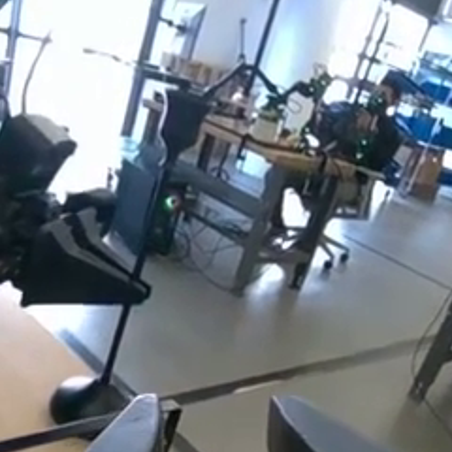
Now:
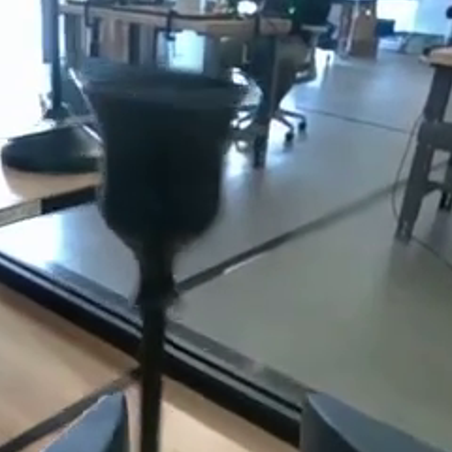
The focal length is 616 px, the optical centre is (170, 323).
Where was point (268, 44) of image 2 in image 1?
[330, 181]
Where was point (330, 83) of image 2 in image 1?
[383, 219]
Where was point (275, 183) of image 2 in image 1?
[305, 311]
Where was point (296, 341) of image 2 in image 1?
out of view
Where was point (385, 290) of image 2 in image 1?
[385, 448]
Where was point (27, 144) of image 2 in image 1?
[74, 404]
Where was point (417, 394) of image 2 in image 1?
out of view
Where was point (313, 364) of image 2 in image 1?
out of view
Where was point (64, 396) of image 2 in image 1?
out of view
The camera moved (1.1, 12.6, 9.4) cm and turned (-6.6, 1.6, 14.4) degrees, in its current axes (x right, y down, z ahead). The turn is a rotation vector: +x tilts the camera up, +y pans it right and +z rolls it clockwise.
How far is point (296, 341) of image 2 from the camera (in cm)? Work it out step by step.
Same point in image 1: out of view, so can't triangulate
Depth ≈ 209.3 cm
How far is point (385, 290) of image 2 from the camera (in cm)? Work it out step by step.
Same point in image 1: (385, 448)
Lens distortion: small
With the camera's turn undone = (385, 448) rotated by (6.6, -1.6, -14.4) degrees = (379, 322)
Disparity in y = 322 - 290 = 32 px
Pixels from centre = 322 - 323 = -1 px
Depth = (focal length * move down - pixels from centre * move ahead) / disparity = (616 * 12.6 - (-1) * 9.4) / 32 = (7761.6 - (-9.4)) / 32 = 7771 / 32 = 242.8 cm
